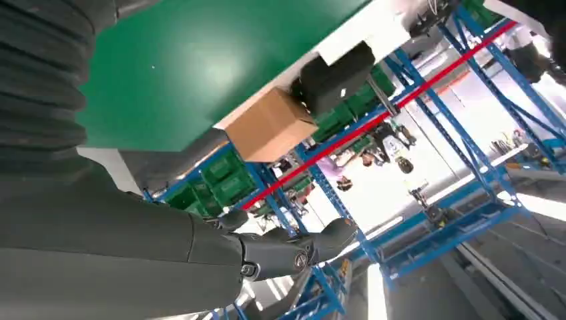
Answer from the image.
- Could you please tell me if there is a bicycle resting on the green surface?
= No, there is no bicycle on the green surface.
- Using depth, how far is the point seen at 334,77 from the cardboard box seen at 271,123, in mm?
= 225
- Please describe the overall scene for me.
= This is a tilted view of an indoor workspace that looks like a warehouse or workshop, with a large green surface at the top and dark robotic parts along the left and bottom. A brown box sits near the edge of the green surface. Behind it are blue metal racks with a red beam, green bins and a few people in a bright area.
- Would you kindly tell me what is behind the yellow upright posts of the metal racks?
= The upright posts are blue, with a bright area and people behind them.
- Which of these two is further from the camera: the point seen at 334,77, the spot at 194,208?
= spot at 194,208
